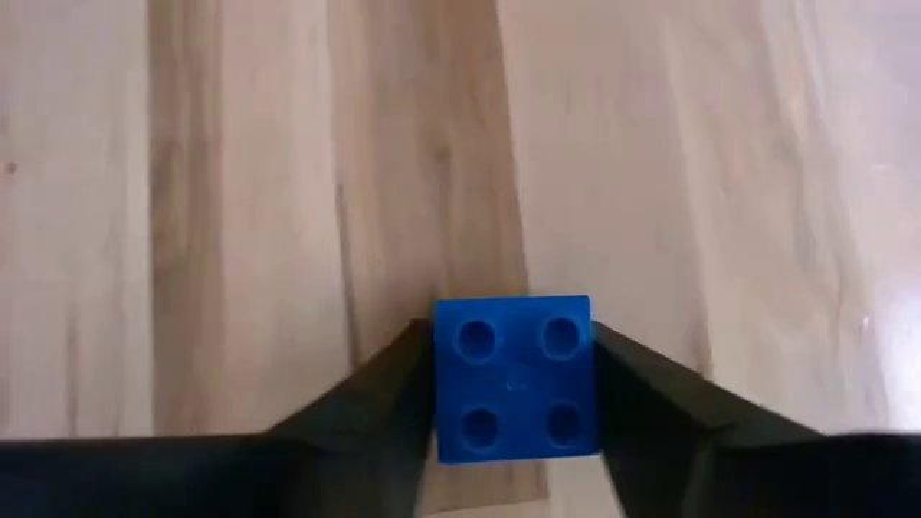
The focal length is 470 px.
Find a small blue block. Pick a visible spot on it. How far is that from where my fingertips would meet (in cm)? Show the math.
Where the fingertips would meet: pixel (515, 340), depth ≈ 10.9 cm
Small blue block: pixel (513, 343), depth ≈ 8.7 cm
Forward = object depth − fingertip depth = 8.7 − 10.9 = -2.2 cm
Right of the fingertips ≈ -0.3 cm
Down from the fingertips ≈ -0.3 cm
Straight-line distance = √(forward² + right² + down²) = √((-2.2)² + (-0.3)² + (-0.3)²) = 2.2 cm
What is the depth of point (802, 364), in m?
0.11
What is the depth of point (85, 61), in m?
0.11
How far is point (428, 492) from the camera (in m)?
0.10
